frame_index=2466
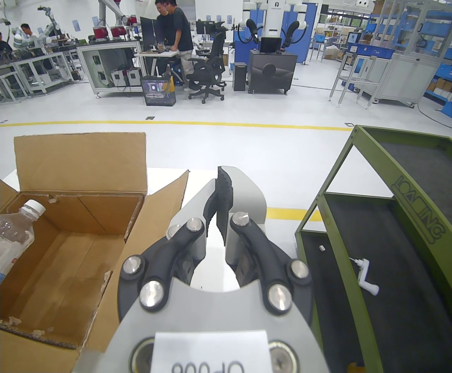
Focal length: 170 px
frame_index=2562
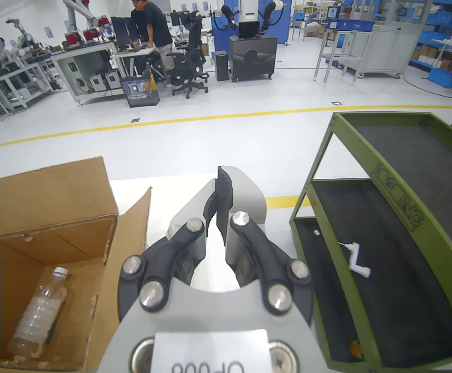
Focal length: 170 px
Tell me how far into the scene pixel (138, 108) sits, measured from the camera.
About 2.68 meters
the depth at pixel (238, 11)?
About 2.81 meters
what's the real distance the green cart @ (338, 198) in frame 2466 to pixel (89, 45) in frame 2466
About 4.02 meters
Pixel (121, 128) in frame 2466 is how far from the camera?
About 2.24 meters
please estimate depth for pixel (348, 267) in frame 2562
About 0.50 meters
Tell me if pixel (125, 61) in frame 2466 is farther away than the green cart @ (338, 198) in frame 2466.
Yes
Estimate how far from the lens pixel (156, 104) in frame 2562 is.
About 2.72 meters
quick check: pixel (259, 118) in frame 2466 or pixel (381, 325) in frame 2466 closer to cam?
Pixel (381, 325) in frame 2466
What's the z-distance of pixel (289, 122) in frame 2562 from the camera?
About 2.01 meters
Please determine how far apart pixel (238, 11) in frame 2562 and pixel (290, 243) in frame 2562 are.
About 3.84 meters
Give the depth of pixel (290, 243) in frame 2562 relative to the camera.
About 1.02 meters
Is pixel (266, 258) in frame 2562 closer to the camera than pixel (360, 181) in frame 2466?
Yes
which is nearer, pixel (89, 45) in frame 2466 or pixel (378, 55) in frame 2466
Pixel (378, 55) in frame 2466
